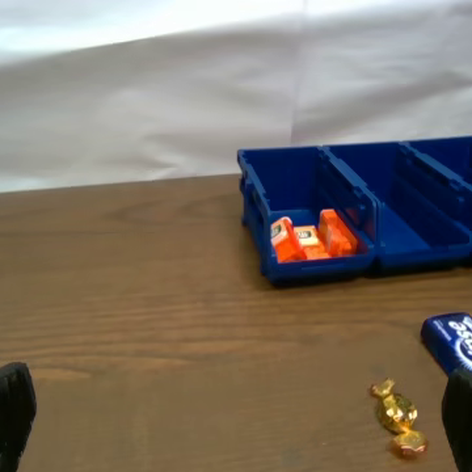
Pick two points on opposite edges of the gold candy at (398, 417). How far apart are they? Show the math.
Real span ≈ 2.4 cm
Edges: (383, 425), (416, 409)
Apparent span = √((416 − 383)² + (425 − 409)²) = 37 px
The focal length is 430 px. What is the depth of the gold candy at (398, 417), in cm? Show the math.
Depth = focal length × real span / apparent span = 430 × 2.4 / 37 = 27.9 cm
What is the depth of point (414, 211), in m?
0.47
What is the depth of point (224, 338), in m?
0.34
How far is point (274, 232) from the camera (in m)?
0.43
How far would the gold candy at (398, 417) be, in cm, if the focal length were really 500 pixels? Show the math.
Depth = focal length × real span / apparent span = 500 × 2.4 / 37 = 32.4 cm
